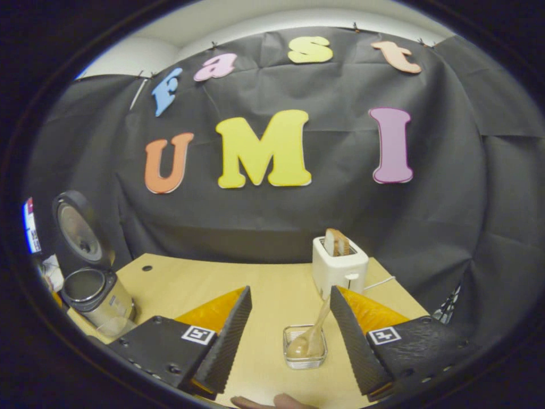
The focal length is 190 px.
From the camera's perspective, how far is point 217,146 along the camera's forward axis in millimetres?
689

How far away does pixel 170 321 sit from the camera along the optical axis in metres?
0.067

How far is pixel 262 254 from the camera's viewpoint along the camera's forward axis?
0.714 m

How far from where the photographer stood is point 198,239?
0.753 metres

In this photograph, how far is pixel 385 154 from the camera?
1.696ft

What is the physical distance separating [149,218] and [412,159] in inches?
46.20

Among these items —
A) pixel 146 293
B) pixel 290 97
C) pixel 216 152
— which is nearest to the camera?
pixel 146 293

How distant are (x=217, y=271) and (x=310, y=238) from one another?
39.1 centimetres

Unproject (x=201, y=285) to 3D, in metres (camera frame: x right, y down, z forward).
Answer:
(-0.262, 0.316, 0.571)

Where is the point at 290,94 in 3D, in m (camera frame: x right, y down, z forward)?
(0.057, -0.476, 0.593)

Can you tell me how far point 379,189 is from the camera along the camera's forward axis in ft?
1.814

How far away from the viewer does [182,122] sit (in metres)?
0.720

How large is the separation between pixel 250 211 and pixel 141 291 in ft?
1.834

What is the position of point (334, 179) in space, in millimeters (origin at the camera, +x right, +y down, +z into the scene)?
(199, -98, 582)

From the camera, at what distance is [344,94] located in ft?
1.753

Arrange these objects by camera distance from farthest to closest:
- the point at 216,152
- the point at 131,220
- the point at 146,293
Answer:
the point at 131,220, the point at 216,152, the point at 146,293

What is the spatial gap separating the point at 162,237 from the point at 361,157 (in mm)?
947

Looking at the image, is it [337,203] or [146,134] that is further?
[146,134]

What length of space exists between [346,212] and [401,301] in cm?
38.5

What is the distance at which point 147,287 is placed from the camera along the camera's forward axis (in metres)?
0.518

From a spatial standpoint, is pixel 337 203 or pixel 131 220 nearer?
pixel 337 203

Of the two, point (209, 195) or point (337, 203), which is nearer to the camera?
point (337, 203)

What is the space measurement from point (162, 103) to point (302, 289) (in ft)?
3.927
